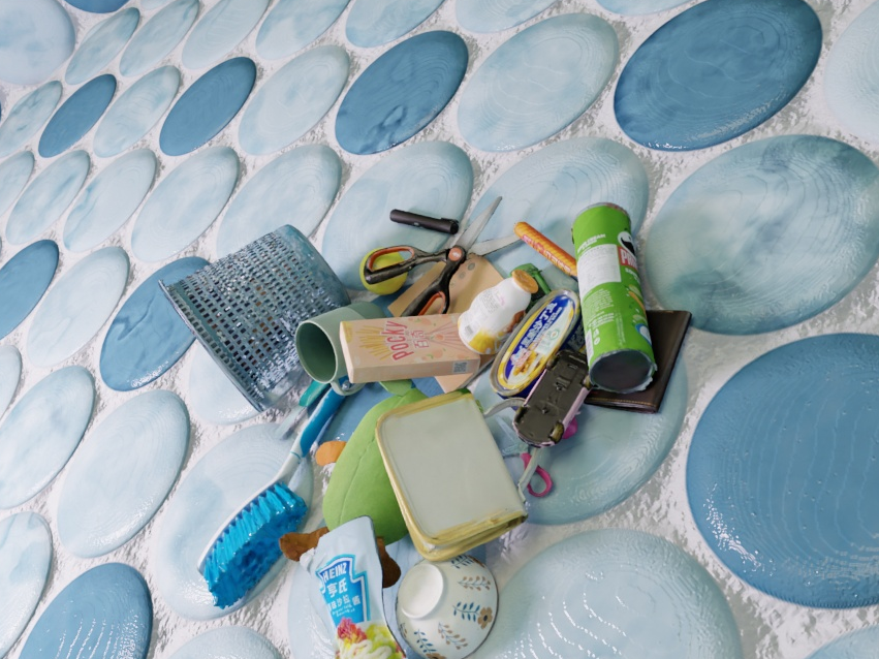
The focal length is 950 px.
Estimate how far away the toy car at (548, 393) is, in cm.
101.3
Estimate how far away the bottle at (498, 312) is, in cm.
111.3
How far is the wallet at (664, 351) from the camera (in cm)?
102.6
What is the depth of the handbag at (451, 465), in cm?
100.5
